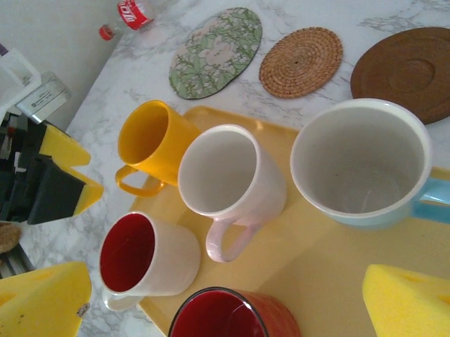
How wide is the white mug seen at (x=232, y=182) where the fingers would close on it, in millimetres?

Approximately 84 mm.

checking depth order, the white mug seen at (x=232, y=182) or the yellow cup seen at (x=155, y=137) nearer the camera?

The white mug is closest.

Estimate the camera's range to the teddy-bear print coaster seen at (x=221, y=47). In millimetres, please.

It's 451 mm away.

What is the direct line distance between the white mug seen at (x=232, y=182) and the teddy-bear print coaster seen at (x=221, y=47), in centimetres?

26.1 cm or so.

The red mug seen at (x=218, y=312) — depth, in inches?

Estimated at 10.1 in.

